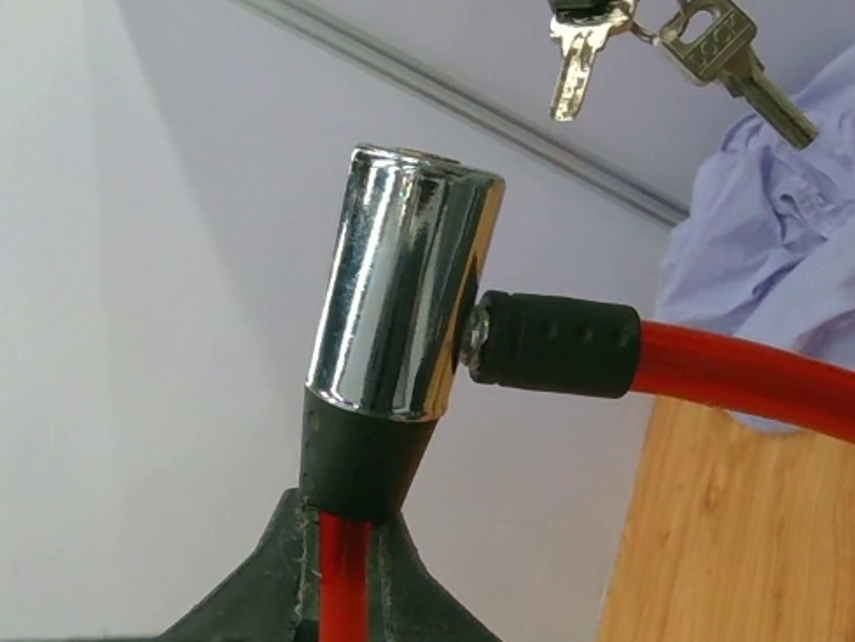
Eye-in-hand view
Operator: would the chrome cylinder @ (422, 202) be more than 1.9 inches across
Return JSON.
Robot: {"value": false}
